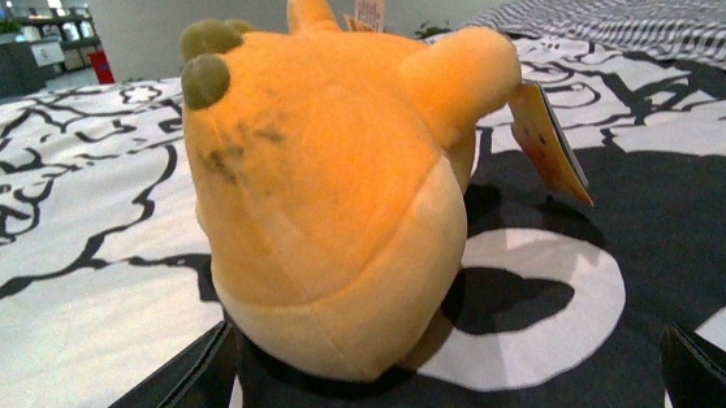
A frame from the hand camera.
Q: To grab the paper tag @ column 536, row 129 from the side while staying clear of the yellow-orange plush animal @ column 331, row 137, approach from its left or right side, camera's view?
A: Right.
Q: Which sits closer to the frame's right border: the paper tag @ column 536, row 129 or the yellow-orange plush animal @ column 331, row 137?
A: The paper tag.
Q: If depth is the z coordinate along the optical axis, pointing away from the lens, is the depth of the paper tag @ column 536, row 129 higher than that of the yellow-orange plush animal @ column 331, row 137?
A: Yes.
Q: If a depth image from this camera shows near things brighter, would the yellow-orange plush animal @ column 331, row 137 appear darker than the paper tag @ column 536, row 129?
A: No.
